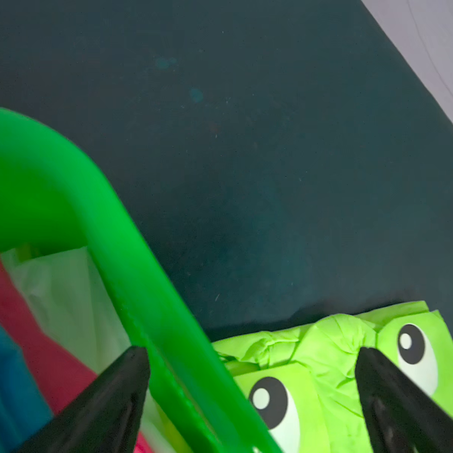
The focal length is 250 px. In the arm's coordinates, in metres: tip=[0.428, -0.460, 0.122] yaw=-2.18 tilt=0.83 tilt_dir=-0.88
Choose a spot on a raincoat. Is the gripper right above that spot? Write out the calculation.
Raincoat: at (338, 352)
Going straight down, the gripper lands at: (218, 341)
Offset right in the picture ≈ 0.090 m
Offset up in the picture ≈ -0.009 m
Picture right, in the arm's axes = (cos(yaw), sin(yaw)) = (cos(-2.18), sin(-2.18)) = (-0.572, -0.820)
Picture up, in the arm's axes = (-sin(yaw), cos(yaw)) = (0.820, -0.572)
Move = offset right × picture right + offset up × picture up = 0.090 × (-0.572, -0.820) + (-0.009) × (0.820, -0.572) = (-0.059, -0.069) m
Goal = tip + move = (0.428, -0.460) + (-0.059, -0.069) = (0.369, -0.529) m
Length of the move = √((-0.059)² + (-0.069)²) = 0.091 m
Lined up (within 0.02 m)? 0.091 ≥ 0.02, so no
